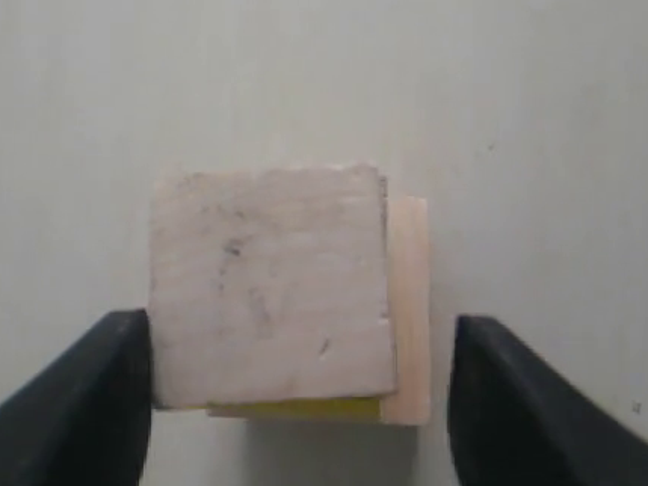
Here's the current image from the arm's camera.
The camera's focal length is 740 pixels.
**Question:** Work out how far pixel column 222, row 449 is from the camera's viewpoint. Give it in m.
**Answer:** The depth is 0.353 meters.

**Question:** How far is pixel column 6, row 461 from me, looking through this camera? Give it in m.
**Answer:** Close to 0.076 meters.

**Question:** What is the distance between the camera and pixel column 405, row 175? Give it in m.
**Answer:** Pixel column 405, row 175 sits about 0.365 meters away.

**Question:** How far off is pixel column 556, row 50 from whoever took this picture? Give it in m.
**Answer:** Close to 0.368 meters.

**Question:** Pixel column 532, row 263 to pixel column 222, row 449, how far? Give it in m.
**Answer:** Approximately 0.167 meters.

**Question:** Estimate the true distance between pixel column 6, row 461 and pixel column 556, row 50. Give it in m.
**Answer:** roughly 0.348 meters

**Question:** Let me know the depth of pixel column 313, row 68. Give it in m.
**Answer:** The depth is 0.377 meters.

